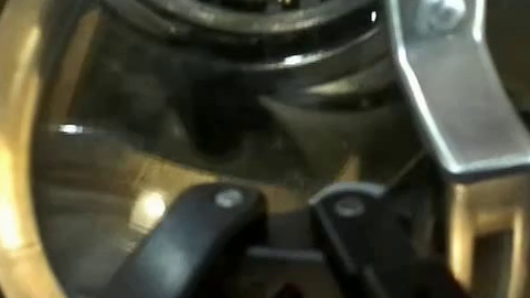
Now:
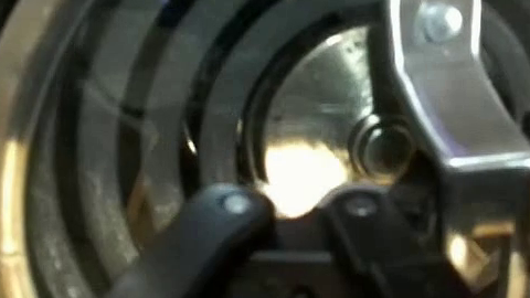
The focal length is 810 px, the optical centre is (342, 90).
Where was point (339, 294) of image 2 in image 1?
on the gripper
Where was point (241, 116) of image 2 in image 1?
out of view
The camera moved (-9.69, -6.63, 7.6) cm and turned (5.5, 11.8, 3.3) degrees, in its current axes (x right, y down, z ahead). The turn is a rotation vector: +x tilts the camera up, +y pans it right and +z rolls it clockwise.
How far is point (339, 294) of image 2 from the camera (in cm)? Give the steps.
Same point in image 1: it moves with the camera, so can't triangulate
Estimated depth: about 9.8 cm
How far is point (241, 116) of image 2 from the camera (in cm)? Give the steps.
Same point in image 1: out of view, so can't triangulate
Estimated depth: about 16.4 cm
